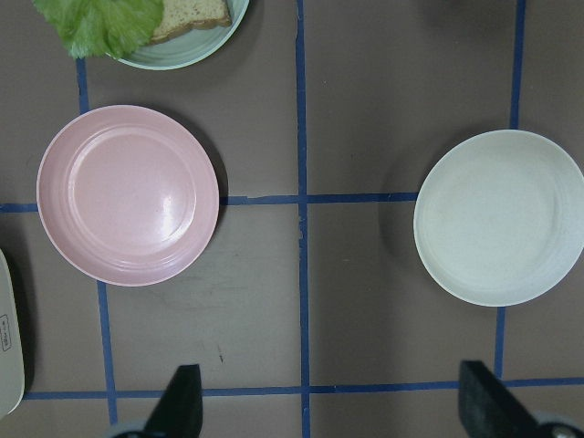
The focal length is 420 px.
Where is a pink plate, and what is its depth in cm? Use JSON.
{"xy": [129, 193], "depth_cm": 48.6}
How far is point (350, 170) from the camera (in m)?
0.486
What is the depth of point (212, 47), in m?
0.444
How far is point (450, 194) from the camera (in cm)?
48.3
